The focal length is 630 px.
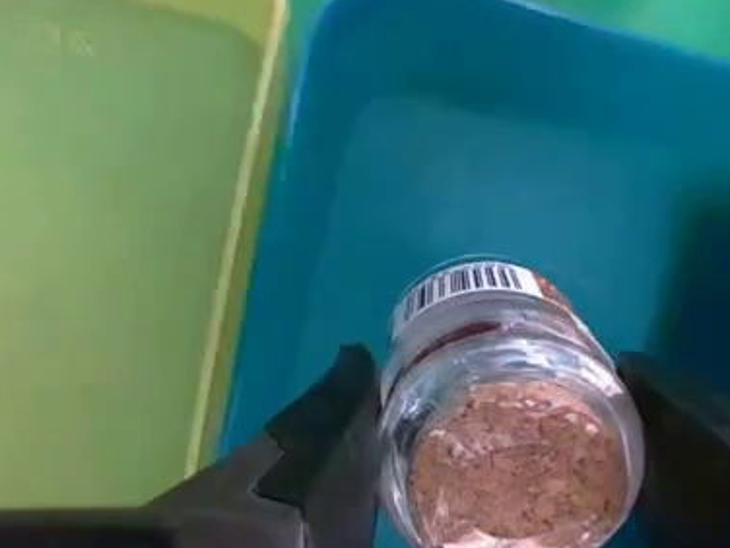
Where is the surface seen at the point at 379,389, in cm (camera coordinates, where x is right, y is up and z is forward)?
(0.3, -1.7, 9.4)

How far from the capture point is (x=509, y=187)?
181 mm

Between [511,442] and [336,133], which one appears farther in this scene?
[336,133]

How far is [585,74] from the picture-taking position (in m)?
0.14

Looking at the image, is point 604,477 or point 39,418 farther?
point 39,418

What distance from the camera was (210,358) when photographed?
182 mm

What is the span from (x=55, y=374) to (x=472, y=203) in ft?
0.41

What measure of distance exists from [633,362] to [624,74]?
0.07 metres

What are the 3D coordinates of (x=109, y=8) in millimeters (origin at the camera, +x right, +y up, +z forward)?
(-66, 70, 174)

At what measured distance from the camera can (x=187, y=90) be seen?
0.583 feet

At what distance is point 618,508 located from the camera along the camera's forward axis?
8.5cm

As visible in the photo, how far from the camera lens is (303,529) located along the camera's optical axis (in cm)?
6.3

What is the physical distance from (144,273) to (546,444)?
5.13 inches

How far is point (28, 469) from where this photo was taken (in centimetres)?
18.4

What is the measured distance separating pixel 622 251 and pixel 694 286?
0.02 m

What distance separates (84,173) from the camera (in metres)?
0.18

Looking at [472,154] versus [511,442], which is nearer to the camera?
[511,442]

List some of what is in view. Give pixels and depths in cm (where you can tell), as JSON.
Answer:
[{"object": "tiny glass shaker jar", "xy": [511, 426]}, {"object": "blue tray", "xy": [686, 208], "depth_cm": 17.9}]
